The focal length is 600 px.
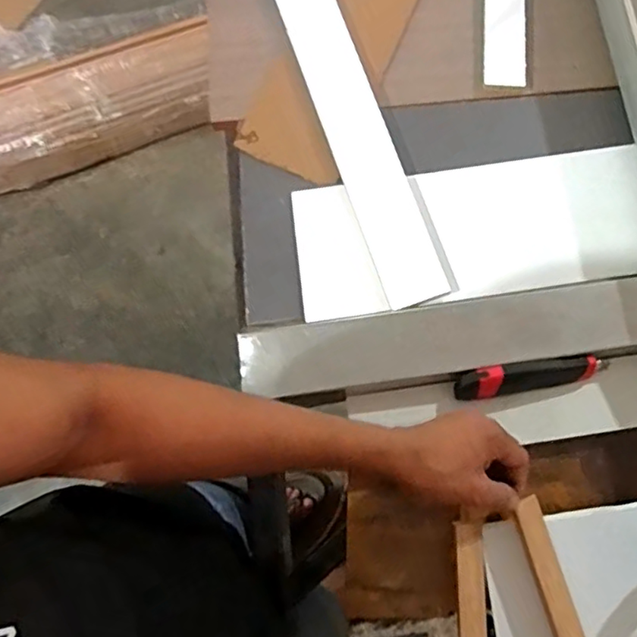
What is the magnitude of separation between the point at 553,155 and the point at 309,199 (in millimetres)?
272

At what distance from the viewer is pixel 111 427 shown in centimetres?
39.1

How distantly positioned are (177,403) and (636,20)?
0.581 metres

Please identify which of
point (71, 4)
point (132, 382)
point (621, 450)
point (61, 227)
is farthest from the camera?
point (71, 4)

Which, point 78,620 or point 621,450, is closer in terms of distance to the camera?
point 78,620

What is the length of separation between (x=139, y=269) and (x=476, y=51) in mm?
1094

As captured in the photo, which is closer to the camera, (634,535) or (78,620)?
(78,620)

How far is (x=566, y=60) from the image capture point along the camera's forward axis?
2.159ft

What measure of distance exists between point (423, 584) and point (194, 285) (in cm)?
113.7

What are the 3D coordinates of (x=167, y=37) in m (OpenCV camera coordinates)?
(-0.372, -0.718, 1.585)

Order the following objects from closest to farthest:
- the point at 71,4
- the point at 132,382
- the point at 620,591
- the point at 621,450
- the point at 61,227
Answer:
the point at 132,382
the point at 620,591
the point at 621,450
the point at 61,227
the point at 71,4

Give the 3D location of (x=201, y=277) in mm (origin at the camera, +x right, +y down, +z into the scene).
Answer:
(-282, -105, 1561)

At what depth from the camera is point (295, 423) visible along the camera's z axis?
444mm

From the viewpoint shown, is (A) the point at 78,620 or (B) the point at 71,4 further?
(B) the point at 71,4

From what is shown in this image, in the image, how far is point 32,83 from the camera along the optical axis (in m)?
1.545

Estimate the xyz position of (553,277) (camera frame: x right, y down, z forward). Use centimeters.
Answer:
(24.6, -4.3, 59.5)

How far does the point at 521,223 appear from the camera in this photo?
0.616 metres

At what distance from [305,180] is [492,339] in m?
0.269

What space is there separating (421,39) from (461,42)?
0.158ft

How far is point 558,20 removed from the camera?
67.4cm

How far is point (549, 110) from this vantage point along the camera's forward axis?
25.40 inches

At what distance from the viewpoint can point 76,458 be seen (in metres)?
0.399

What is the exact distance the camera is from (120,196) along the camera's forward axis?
159.8 centimetres
